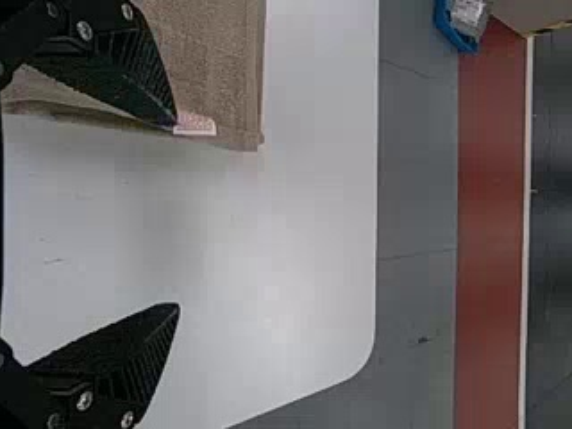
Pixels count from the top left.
Query: For this image, determine the depth of the small pale tag at <195, 124>. No need to be exact. Tell me briefly.
Result: 24 cm.
Query: Point <533, 245> from the small pale tag at <195, 124>, distance? No need to be exact. Answer in a sentence.
Result: My estimate is 292 cm.
Query: Point <458, 392> and point <533, 245>: which is further from the camera? Tell me briefly.
Result: Farther: point <533, 245>
